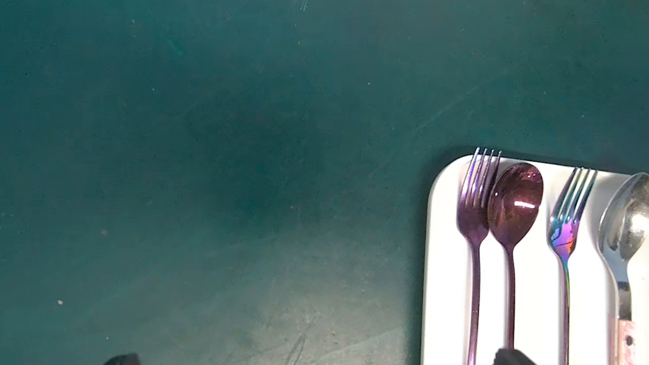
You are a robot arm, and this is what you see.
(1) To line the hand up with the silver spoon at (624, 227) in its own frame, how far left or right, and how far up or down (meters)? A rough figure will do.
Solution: Move 0.22m right and 0.08m down.
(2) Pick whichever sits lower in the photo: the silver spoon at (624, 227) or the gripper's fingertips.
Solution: In the photo, the gripper's fingertips appear lower than the silver spoon at (624, 227).
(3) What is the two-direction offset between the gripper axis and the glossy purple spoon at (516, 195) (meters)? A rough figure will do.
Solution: Go 0.13m right and 0.05m down.
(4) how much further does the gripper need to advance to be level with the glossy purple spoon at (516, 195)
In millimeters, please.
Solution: I'd say 141mm.
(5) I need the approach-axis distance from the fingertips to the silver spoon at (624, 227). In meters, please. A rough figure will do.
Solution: The silver spoon at (624, 227): 0.14m.
